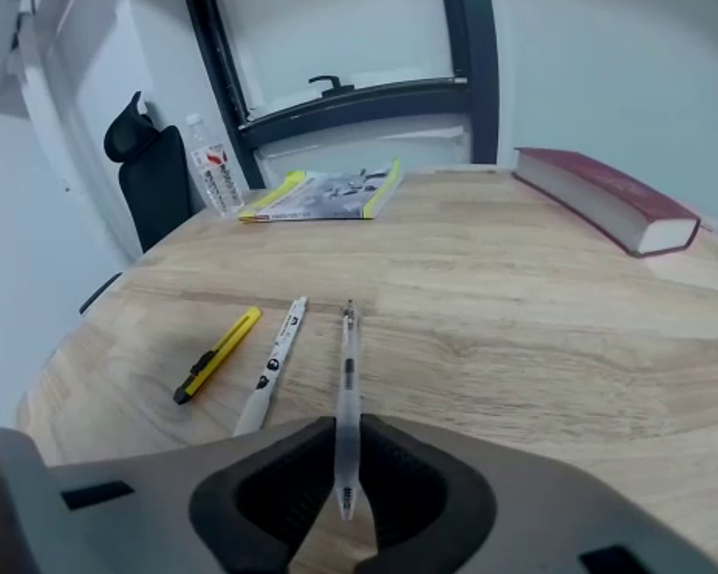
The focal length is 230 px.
For the spot at (280, 90) and the yellow utility knife near (217, 355), how much farther from the camera is the first? I need it in m.
0.573

For the spot at (157, 201) and the spot at (249, 228), how much farther from the camera is the first? I need it in m.
0.267

For the spot at (441, 135) and the spot at (319, 393), how much farther from the camera is the first? I need it in m.
0.572

Find the distance between the white pen near (271, 361) and the camera. I need it in m.
0.155

Tell me how far into the scene the spot at (500, 319) sits, measured from the camera. I need it in m.
0.154

how far away is the spot at (511, 291) from the camera in this shot
I need it in m.
0.172

